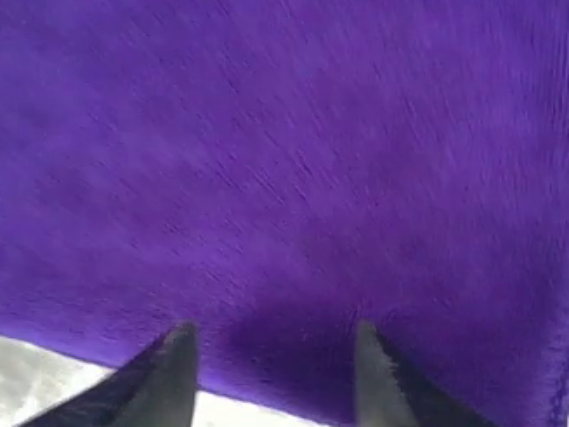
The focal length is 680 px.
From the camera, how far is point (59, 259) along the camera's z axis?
203mm

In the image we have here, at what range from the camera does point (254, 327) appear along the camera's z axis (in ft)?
0.599

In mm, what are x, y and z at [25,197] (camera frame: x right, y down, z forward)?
(-76, -5, 201)

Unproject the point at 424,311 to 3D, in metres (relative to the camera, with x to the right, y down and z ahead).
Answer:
(0.034, 0.024, 0.162)

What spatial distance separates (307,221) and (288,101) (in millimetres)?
29

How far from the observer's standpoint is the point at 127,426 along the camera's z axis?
0.089 m

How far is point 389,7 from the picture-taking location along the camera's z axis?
0.147 metres

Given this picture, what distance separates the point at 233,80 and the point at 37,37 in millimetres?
57

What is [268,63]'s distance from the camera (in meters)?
0.161

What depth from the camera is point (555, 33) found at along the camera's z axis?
136mm

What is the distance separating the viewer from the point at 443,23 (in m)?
0.144

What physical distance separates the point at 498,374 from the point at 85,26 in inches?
5.23

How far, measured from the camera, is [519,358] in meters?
0.156

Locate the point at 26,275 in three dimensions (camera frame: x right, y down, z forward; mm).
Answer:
(-79, 19, 211)

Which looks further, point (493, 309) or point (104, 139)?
point (104, 139)

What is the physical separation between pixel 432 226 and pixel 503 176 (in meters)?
0.020

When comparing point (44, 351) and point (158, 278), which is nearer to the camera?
point (158, 278)

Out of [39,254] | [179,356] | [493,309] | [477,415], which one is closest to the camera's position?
[477,415]

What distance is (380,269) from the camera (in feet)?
0.541

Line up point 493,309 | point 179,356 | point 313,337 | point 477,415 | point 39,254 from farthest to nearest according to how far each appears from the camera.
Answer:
point 39,254 > point 313,337 > point 493,309 > point 179,356 > point 477,415

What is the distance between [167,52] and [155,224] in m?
0.046

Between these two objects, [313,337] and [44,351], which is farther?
[44,351]

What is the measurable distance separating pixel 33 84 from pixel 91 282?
0.189 ft
